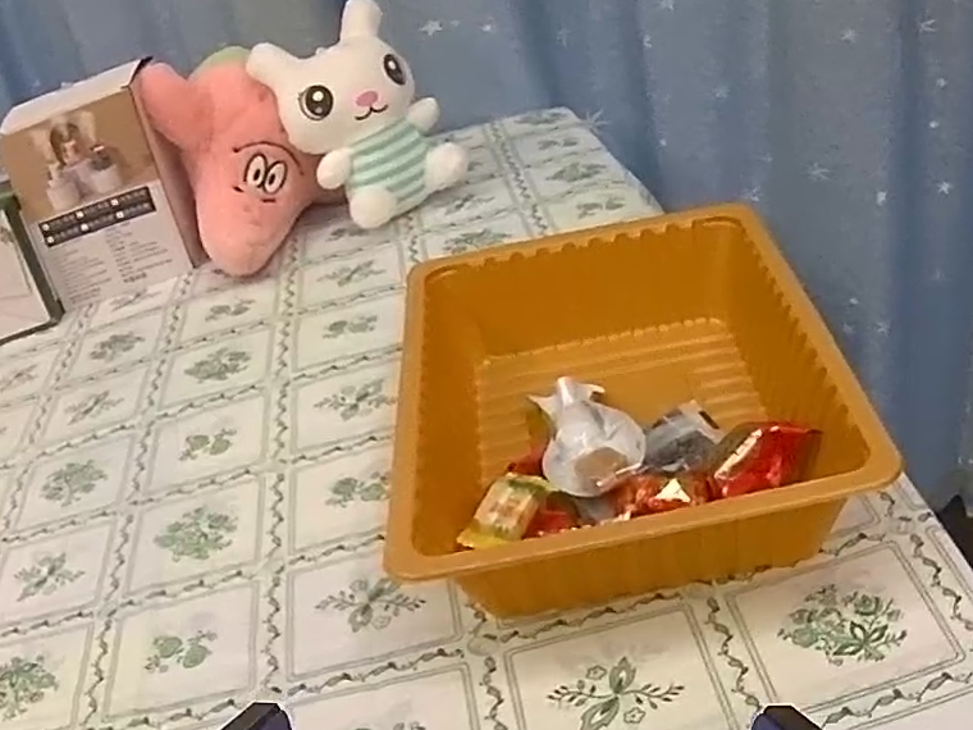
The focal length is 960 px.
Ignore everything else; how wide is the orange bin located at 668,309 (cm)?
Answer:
Roughly 22.0 centimetres
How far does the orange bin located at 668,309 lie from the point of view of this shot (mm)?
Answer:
Roughly 600 millimetres
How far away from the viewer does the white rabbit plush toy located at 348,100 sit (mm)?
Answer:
Roughly 742 millimetres
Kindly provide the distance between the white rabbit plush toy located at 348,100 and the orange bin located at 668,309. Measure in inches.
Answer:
Roughly 13.6 inches
